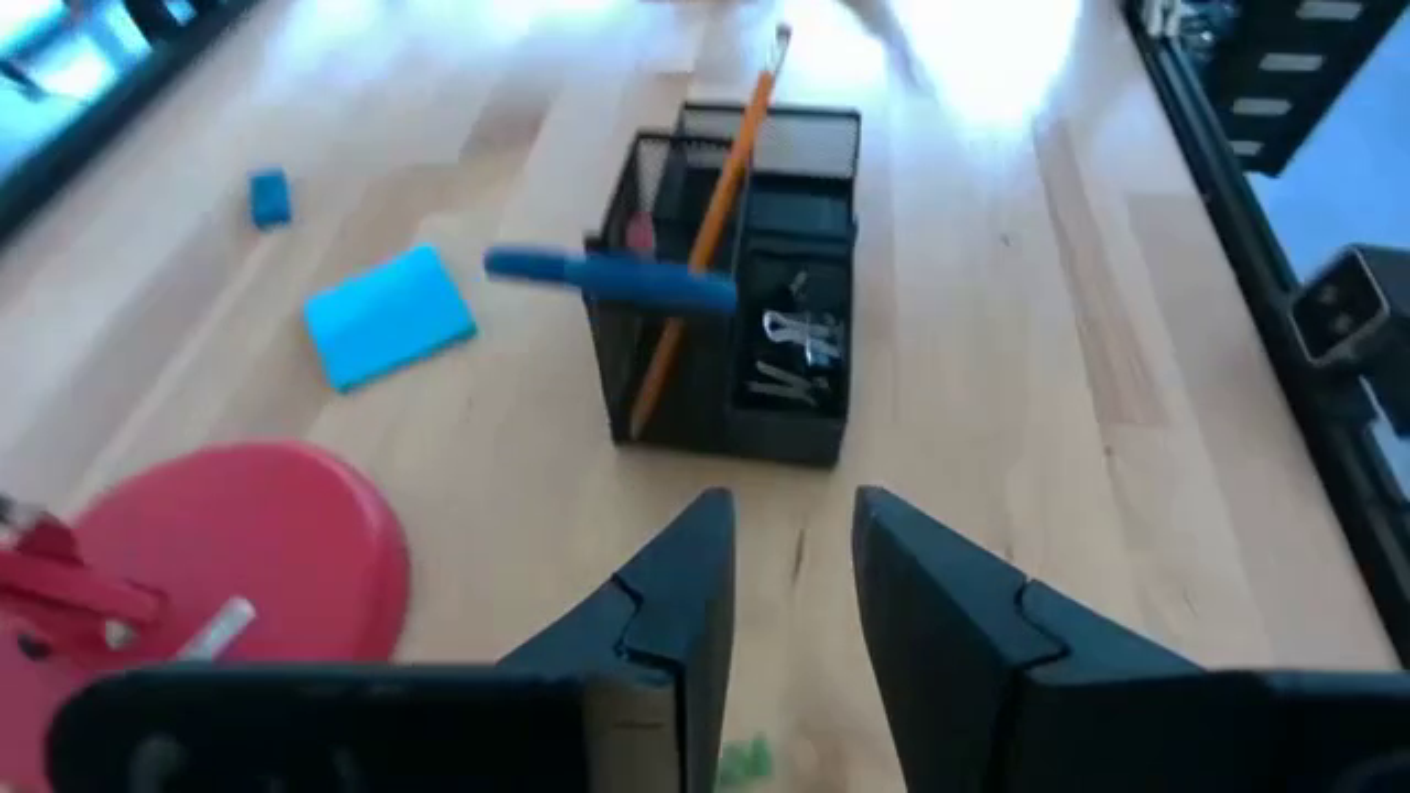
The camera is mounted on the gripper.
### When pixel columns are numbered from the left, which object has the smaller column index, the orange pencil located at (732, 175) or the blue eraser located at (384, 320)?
The blue eraser.

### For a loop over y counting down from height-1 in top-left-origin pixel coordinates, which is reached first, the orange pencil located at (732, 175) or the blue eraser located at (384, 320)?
The blue eraser.

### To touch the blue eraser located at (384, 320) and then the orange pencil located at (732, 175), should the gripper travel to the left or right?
Right.

